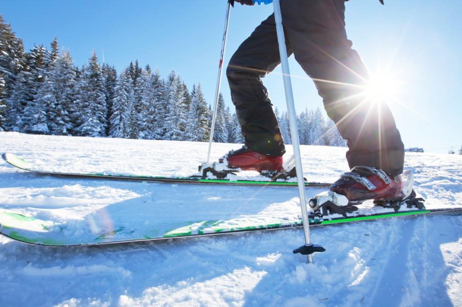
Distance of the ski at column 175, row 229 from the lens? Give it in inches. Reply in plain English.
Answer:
30.2 inches or so.
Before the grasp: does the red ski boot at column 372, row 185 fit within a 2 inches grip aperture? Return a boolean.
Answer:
false
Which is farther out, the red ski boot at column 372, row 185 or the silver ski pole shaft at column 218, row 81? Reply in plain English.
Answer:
My answer is the silver ski pole shaft.
